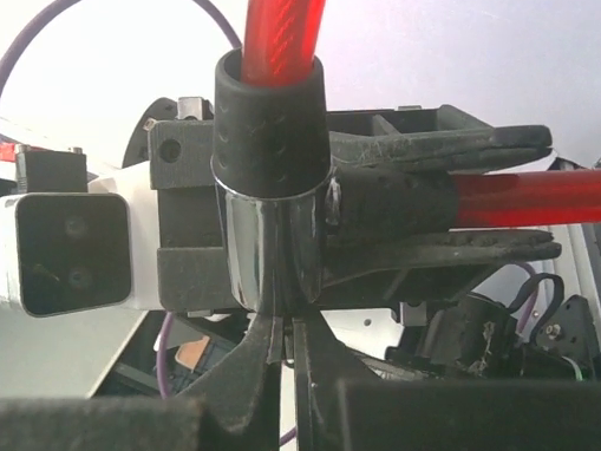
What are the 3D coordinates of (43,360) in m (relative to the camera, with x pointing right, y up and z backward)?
(-1.387, -0.729, -2.716)

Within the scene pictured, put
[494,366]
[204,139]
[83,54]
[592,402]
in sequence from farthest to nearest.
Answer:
[83,54]
[494,366]
[204,139]
[592,402]

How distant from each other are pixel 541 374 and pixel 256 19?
15.44 inches

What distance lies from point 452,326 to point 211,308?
26.6cm

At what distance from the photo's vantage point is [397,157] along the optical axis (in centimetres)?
11.6

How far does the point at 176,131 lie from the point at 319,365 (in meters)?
0.101

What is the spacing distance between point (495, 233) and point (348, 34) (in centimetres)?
53.4

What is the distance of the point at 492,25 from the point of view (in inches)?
21.65

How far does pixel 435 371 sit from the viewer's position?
37.8 cm

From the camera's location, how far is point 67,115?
0.768 metres

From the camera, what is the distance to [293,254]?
10.7 centimetres

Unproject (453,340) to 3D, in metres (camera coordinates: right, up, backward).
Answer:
(0.114, -0.086, -0.377)

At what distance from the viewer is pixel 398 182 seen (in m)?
0.114

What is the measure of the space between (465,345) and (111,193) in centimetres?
28.1

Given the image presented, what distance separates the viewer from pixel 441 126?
16.8 centimetres

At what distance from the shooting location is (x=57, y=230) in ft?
0.566

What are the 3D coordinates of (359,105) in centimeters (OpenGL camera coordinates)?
(7.4, 15.0, -64.7)

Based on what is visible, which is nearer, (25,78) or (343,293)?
(343,293)

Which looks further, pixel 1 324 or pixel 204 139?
pixel 1 324

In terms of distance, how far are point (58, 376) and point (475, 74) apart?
2.760 meters

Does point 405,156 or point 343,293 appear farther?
point 343,293

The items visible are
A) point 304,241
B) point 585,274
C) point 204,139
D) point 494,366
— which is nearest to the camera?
point 304,241

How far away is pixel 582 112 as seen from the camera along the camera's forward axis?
0.579 m
